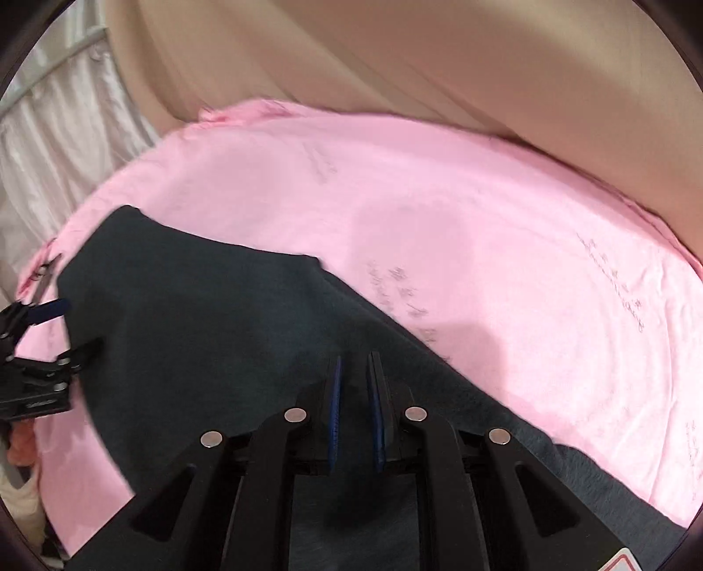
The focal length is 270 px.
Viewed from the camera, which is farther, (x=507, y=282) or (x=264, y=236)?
(x=264, y=236)

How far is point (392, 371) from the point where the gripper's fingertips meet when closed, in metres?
0.021

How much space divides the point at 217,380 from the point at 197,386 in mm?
16

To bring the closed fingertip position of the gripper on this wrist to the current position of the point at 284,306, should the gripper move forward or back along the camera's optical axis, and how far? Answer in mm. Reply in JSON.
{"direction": "forward", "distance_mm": 42}

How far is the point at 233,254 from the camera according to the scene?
202 millimetres

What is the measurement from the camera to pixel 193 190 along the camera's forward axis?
1.035 ft

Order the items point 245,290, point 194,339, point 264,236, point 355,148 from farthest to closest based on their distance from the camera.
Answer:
point 355,148 → point 264,236 → point 245,290 → point 194,339

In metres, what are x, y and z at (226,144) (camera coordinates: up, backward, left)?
(0.270, -0.399, 0.227)

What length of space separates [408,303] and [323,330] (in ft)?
0.194

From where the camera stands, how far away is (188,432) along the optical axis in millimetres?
126

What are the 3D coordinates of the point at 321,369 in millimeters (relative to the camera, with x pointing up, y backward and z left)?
(-41, -144, 17)

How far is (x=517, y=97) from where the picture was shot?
0.174 m

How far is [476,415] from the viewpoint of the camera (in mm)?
116

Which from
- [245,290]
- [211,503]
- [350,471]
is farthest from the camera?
[245,290]

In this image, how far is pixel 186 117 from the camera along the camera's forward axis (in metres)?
0.524

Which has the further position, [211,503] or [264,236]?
[264,236]

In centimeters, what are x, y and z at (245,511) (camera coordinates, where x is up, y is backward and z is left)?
(-4.7, -4.1, 2.3)

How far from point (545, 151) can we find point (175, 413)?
41.3 centimetres

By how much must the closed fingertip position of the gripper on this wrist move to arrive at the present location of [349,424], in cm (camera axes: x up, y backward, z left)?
(-2.7, 0.6, 0.3)

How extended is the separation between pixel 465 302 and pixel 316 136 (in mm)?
318

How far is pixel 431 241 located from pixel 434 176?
100mm

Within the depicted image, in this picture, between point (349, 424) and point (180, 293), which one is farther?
point (180, 293)

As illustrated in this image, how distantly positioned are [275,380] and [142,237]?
0.222 m

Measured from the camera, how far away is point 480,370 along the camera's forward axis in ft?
0.473

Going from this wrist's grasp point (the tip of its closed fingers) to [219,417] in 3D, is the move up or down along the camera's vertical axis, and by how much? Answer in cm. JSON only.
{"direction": "down", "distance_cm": 3.3}

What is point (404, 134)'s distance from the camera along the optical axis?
290 millimetres

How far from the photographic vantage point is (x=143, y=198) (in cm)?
33.8
